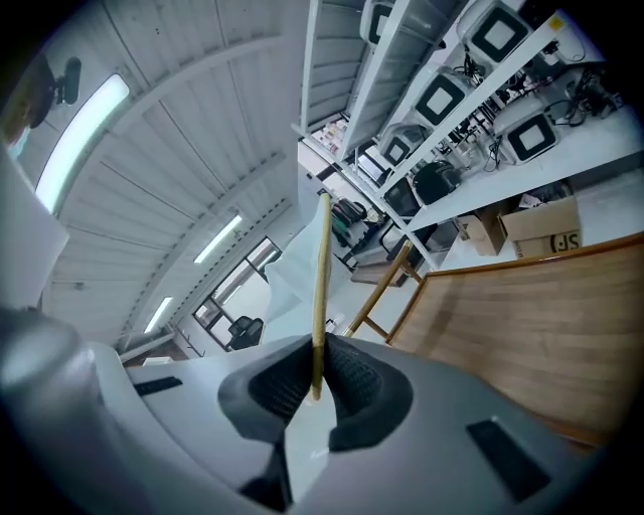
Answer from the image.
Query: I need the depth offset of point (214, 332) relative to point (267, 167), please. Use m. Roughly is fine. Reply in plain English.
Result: The difference in camera distance, point (214, 332) minus point (267, 167), is 1.5 m.
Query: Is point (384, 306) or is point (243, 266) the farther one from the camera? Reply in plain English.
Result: Out of point (384, 306) and point (243, 266), the one further from the camera is point (243, 266).
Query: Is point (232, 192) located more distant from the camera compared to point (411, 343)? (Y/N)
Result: Y.
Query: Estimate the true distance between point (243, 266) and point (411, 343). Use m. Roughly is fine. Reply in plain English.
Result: distance from point (243, 266) to point (411, 343) is roughly 4.6 m
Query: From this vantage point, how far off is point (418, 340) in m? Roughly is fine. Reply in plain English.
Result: The depth of point (418, 340) is 0.3 m.
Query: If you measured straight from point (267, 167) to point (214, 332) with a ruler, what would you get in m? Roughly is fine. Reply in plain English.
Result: Point (267, 167) and point (214, 332) are 4.7 m apart.
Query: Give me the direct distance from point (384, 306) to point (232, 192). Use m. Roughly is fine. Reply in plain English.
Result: A string stretched from point (384, 306) to point (232, 192) would measure 2.9 m.
